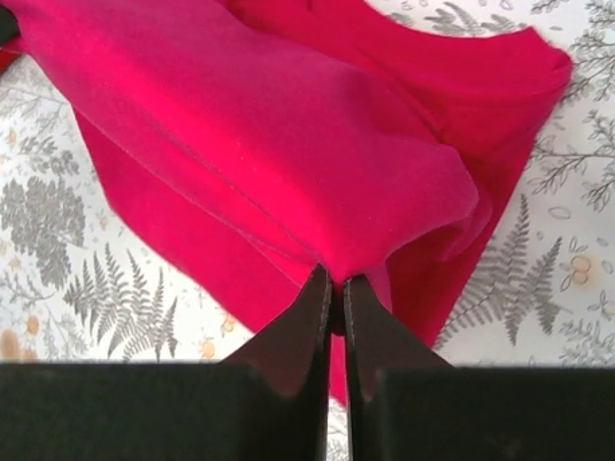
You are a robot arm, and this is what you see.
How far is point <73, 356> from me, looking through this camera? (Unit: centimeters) 51.1
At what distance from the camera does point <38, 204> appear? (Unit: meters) 0.532
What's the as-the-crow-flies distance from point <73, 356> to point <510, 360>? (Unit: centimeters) 40.5
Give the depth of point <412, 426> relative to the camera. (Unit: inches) 1.3
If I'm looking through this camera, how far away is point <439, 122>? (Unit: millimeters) 263
